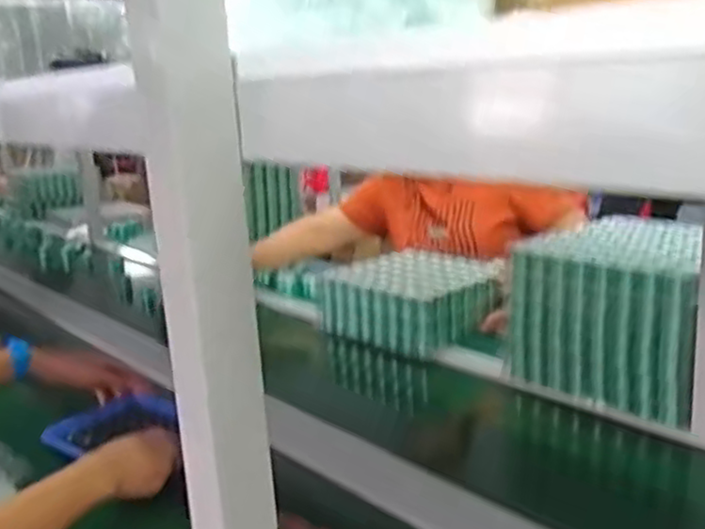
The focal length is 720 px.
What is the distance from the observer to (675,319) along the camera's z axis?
3.107 ft

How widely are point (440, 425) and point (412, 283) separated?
645 millimetres

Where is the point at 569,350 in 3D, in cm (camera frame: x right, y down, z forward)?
(33.2, 13.2, 108.9)

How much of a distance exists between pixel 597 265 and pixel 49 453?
859 mm

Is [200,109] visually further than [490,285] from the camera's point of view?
No

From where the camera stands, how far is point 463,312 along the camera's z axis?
1.353 m

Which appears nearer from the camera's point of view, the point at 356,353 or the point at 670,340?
the point at 670,340

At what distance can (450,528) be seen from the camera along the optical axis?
713 mm

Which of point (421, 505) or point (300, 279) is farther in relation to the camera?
point (300, 279)

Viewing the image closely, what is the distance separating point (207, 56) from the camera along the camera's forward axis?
1.185ft

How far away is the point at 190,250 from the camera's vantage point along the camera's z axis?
0.378 metres

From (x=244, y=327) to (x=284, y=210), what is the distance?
1.724 m

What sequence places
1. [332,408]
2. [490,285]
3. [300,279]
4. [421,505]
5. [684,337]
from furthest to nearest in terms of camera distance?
[332,408]
[300,279]
[490,285]
[684,337]
[421,505]

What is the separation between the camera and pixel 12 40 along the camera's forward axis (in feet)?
3.178

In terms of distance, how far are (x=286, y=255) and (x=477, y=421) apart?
64.1 centimetres

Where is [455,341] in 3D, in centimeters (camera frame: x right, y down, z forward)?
(19.2, 14.4, 133.9)

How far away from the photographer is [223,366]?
399mm

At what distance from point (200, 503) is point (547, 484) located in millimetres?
889

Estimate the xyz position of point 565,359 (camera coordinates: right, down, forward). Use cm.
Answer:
(32.8, 14.6, 109.9)

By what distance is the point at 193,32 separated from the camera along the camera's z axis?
13.87 inches

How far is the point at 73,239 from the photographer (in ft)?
8.696

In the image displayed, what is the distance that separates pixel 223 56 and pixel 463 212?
1.291 metres

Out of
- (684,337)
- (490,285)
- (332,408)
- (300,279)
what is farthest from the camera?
(332,408)
